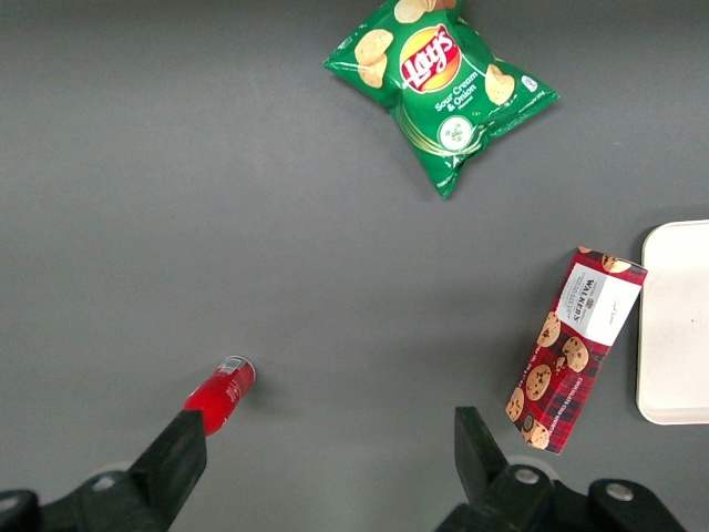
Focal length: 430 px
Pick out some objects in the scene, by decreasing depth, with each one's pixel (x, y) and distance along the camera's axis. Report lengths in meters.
white tray: [672, 381]; 0.561 m
red bottle: [217, 398]; 0.481 m
green chip bag: [444, 89]; 0.469 m
red cookie box: [598, 293]; 0.467 m

